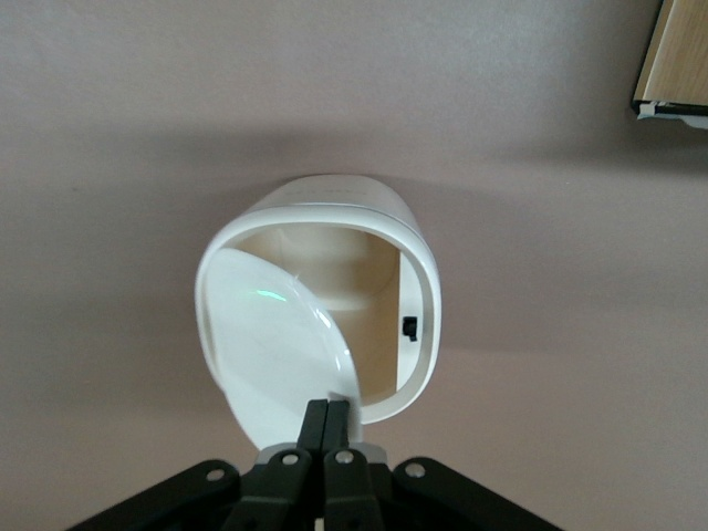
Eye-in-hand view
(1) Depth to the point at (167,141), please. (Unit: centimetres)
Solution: 33.1 cm
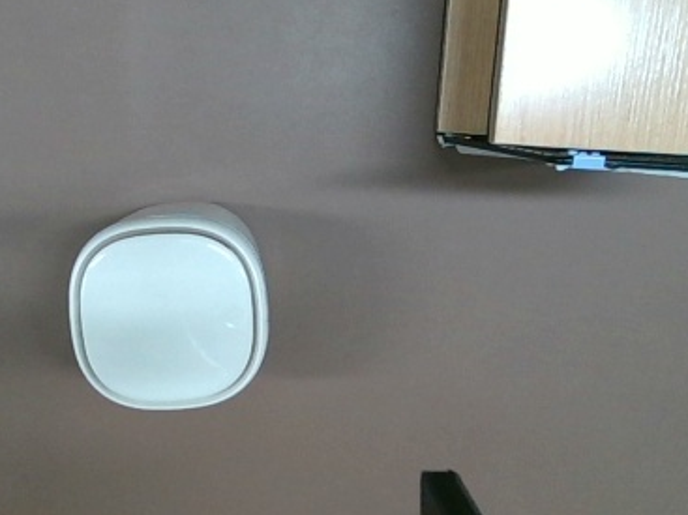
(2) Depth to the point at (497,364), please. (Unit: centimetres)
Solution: 65.5 cm
